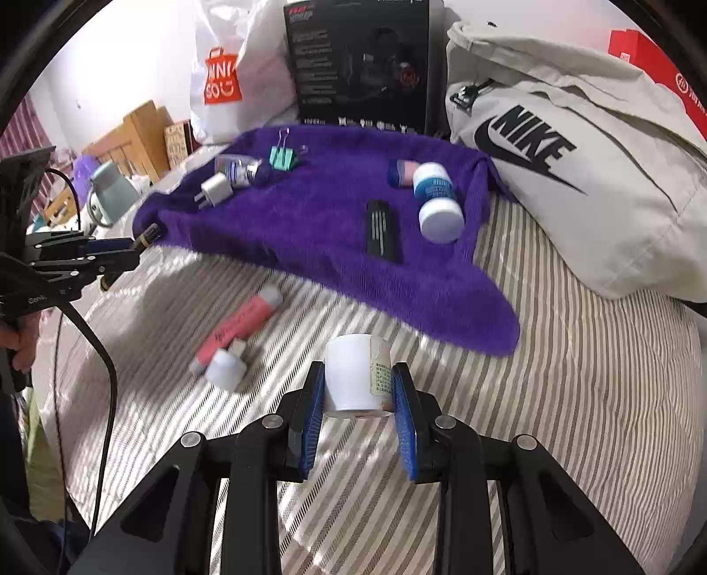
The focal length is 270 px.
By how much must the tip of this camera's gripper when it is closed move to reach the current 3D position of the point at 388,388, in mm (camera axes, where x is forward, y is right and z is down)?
(-26, 10, -2)

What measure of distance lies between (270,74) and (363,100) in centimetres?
15.5

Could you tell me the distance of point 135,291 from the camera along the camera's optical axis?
22.0 cm

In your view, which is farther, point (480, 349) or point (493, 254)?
point (493, 254)

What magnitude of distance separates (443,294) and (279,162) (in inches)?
10.55

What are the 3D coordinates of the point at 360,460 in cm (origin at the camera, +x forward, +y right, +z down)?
(13.4, 0.1, 9.0)

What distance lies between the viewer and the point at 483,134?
23.1cm

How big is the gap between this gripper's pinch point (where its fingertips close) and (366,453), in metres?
0.050

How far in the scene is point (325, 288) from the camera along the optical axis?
201 millimetres

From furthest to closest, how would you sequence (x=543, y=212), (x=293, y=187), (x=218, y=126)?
(x=218, y=126)
(x=293, y=187)
(x=543, y=212)

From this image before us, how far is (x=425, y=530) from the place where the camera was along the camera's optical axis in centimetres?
10.6

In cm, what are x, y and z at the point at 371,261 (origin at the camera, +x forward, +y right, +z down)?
(16.3, 0.8, -2.4)

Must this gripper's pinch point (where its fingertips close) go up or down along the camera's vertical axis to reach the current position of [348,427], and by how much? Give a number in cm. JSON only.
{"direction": "down", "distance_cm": 3.7}

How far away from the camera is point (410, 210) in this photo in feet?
0.787

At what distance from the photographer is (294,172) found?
0.295m

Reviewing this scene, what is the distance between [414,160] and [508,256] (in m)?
0.156

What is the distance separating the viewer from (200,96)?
315 millimetres

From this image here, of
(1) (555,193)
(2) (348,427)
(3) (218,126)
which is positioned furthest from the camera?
(3) (218,126)

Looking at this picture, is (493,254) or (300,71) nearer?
(493,254)

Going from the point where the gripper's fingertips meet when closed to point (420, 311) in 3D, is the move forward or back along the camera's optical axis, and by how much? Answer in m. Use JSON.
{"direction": "forward", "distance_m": 0.032}

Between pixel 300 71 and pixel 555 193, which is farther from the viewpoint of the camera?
pixel 300 71

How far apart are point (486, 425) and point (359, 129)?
331 millimetres

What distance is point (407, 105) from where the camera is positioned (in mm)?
295

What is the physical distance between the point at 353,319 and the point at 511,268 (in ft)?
0.457

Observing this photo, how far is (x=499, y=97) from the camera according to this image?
20.1 centimetres

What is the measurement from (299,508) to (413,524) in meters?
0.064

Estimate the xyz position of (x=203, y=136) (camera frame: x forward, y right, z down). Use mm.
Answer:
(390, -300, -315)
